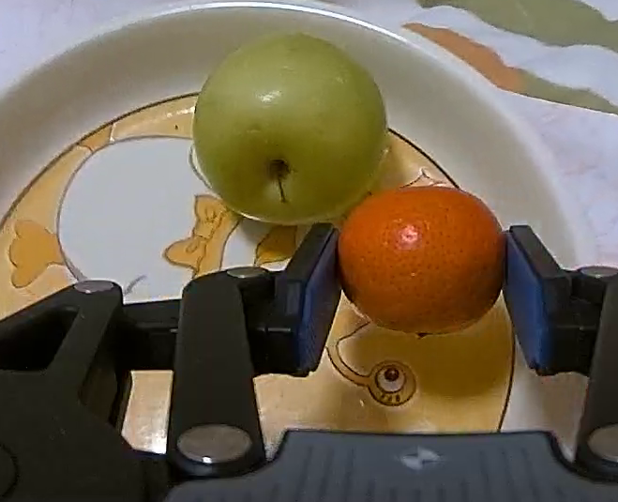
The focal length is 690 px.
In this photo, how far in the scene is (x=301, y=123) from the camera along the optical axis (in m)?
0.177

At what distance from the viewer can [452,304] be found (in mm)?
130

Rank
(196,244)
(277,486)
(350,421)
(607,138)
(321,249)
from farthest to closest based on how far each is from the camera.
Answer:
(607,138), (196,244), (350,421), (321,249), (277,486)

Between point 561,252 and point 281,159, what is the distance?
77 mm

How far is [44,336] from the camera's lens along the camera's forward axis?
92 millimetres

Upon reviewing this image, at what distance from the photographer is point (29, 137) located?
0.715 ft

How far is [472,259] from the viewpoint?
0.422 feet

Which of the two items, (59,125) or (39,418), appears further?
(59,125)

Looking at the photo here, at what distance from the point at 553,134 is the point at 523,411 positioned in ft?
0.363

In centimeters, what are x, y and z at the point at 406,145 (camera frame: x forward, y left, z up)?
(21.9, -3.1, 3.3)

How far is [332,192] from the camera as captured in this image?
18.5 cm

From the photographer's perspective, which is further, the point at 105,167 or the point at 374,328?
the point at 105,167

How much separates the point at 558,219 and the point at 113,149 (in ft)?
0.472

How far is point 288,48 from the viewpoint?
0.604ft

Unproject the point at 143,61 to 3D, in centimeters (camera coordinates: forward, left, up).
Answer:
(22.5, 5.6, 6.1)

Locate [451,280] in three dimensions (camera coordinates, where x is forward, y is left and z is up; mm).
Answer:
(128, -26, -6)

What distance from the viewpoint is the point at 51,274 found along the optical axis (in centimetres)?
21.2

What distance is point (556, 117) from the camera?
0.243 meters

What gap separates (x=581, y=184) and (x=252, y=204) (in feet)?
0.367

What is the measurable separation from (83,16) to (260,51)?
0.125m

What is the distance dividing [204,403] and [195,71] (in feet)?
0.575

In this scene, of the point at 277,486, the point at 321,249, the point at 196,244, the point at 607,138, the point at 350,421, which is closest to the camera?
the point at 277,486

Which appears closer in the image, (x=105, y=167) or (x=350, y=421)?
(x=350, y=421)
